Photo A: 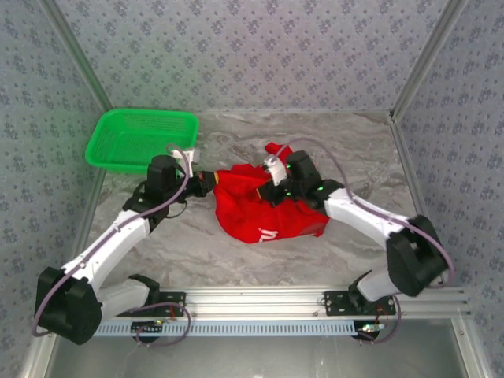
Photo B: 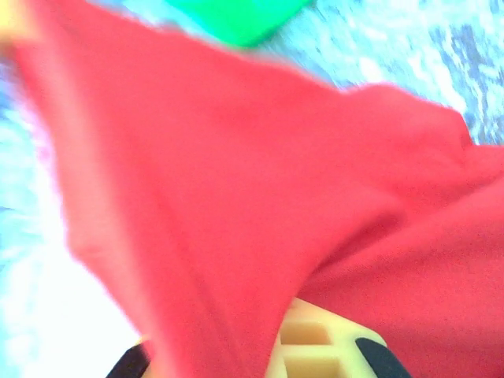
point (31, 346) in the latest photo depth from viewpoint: 29.5 centimeters
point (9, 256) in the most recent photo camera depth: 35.7 centimeters
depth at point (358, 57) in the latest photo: 31.1 centimeters
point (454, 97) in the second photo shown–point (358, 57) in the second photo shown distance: 10.0 centimeters
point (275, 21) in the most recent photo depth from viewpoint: 34.8 centimeters
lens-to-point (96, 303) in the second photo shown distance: 29.0 centimeters
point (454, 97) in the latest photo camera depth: 25.9 centimeters
